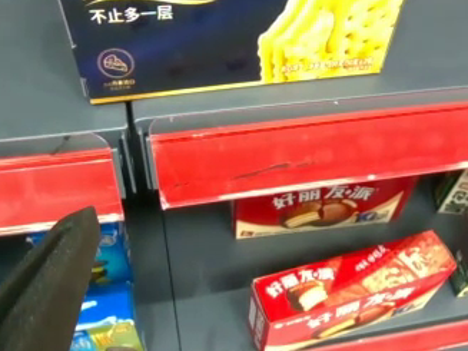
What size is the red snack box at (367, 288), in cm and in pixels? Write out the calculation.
Actual size ≈ 24.9 cm
Edges: (249, 321), (455, 264)
Size in pixels = √((455 - 249)² + (321 - 264)²) = 214 px
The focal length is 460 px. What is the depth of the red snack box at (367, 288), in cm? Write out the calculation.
Depth = focal length × actual size / size in pixels = 460 × 24.9 / 214 = 53.5 cm
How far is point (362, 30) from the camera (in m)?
0.231
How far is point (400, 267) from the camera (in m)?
0.533
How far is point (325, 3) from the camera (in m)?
0.216
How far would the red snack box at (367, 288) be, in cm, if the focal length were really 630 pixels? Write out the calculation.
Depth = focal length × actual size / size in pixels = 630 × 24.9 / 214 = 73.3 cm
